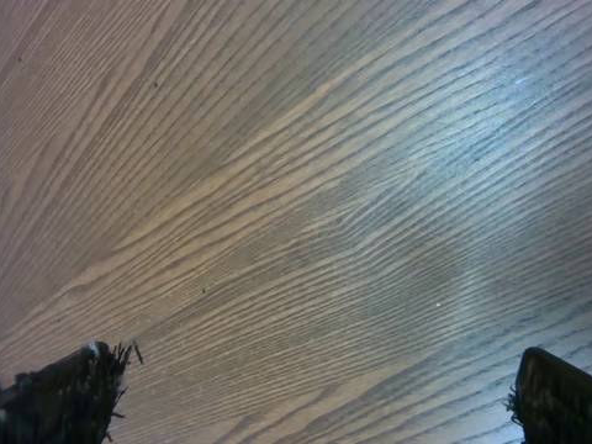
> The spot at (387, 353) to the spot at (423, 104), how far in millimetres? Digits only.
142
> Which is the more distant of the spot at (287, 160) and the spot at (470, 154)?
spot at (287, 160)
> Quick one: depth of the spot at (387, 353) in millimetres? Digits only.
232
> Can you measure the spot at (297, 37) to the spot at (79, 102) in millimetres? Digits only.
212
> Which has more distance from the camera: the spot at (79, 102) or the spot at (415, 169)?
spot at (79, 102)
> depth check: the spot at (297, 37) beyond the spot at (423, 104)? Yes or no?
Yes.
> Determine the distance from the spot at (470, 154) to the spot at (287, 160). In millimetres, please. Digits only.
108
